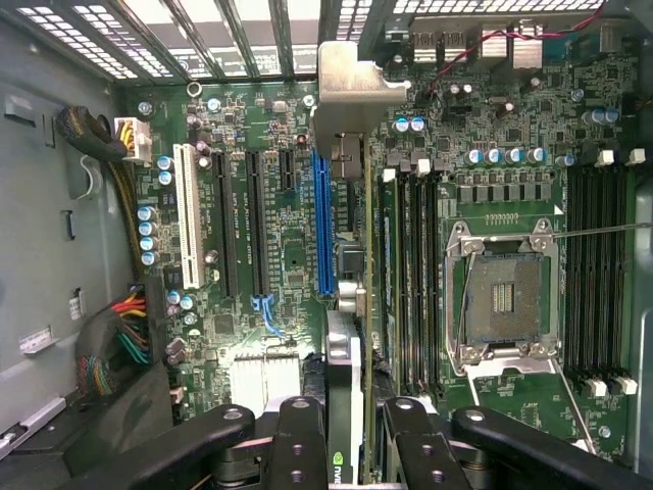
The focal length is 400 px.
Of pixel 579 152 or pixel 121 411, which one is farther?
pixel 579 152

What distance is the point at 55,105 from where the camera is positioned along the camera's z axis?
0.185 m

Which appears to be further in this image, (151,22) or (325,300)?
(325,300)

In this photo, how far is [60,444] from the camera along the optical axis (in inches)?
5.84

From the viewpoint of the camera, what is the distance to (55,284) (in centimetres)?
18.0

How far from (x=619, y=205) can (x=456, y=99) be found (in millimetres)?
129

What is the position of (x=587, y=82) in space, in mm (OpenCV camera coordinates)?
(167, -107, 254)

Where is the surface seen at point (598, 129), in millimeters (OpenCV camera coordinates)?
(176, -78, 256)

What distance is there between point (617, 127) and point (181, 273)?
295 mm

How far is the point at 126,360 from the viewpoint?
0.215m

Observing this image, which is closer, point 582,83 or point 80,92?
point 80,92

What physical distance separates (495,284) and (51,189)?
10.00 inches

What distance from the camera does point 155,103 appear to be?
0.243 metres

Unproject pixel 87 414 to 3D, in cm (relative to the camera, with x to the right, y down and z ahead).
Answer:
(-10.2, 7.1, 17.0)

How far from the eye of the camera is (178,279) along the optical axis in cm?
25.1

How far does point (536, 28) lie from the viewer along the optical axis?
0.220 m

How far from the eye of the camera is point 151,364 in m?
0.226

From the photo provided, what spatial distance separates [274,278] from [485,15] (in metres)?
0.191

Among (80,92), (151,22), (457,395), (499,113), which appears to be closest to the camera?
(151,22)

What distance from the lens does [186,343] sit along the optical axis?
0.848ft

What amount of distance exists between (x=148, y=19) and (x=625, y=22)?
25.3 cm

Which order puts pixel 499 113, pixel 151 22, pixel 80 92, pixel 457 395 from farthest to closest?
pixel 457 395 → pixel 499 113 → pixel 80 92 → pixel 151 22

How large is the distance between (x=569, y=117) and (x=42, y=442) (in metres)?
0.324
